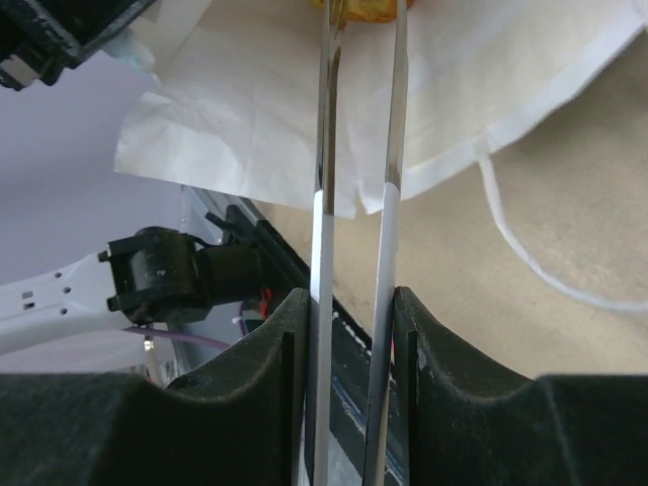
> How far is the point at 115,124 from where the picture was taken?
630 millimetres.
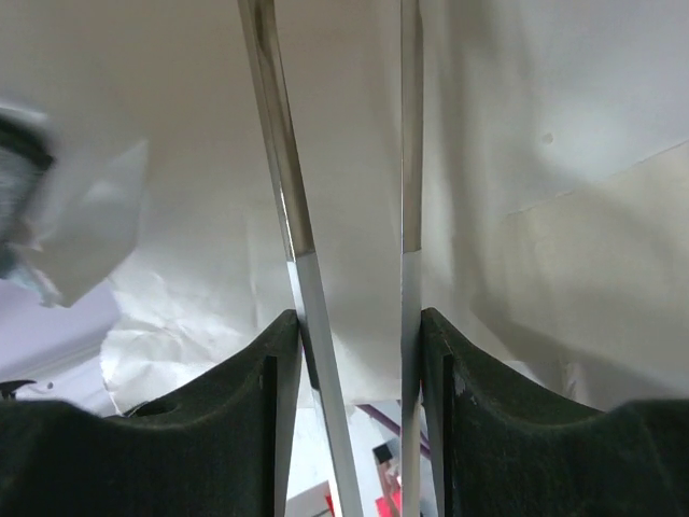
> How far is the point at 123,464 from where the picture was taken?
45 millimetres.
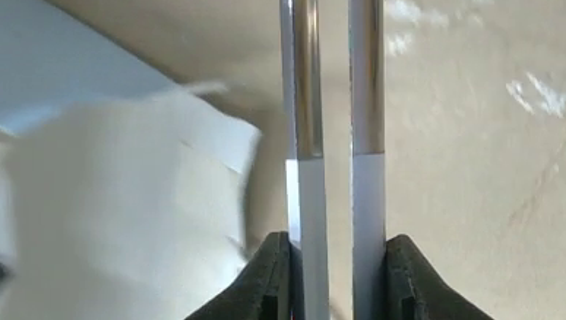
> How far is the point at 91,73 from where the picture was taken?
335 millimetres.
